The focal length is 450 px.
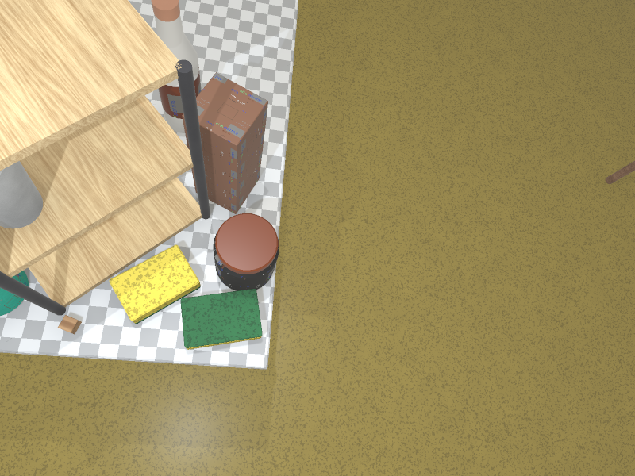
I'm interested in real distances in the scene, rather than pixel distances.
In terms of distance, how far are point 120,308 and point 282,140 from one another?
355mm

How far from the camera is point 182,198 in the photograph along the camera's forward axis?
0.674 meters

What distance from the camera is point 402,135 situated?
1570mm

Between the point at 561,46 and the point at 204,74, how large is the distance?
1.684 metres

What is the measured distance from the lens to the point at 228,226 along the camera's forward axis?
57.2 centimetres

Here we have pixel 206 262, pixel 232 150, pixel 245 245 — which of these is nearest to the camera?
pixel 232 150

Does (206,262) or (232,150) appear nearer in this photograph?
(232,150)

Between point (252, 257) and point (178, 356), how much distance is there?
17.7cm

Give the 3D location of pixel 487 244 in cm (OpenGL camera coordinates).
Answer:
(55.6, -2.2, -148.5)

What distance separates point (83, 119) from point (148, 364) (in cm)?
97.8

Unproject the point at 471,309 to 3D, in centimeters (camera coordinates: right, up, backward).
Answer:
(47.3, -21.9, -140.0)

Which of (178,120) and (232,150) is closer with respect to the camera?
(232,150)

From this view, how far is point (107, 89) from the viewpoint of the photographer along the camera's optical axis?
358mm

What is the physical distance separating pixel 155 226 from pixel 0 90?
325mm

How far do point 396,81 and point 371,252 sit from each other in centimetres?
66.7

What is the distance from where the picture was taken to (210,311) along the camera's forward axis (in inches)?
24.08

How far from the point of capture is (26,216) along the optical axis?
453 mm

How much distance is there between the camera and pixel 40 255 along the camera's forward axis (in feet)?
1.515

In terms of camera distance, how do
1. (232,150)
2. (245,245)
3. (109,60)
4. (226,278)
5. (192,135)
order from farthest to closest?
(226,278), (245,245), (232,150), (192,135), (109,60)

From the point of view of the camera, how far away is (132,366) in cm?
118.2

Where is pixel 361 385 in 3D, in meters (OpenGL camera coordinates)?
(0.123, -0.412, -1.266)

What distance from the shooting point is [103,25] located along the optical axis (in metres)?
0.377

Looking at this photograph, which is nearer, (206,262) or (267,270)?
(267,270)
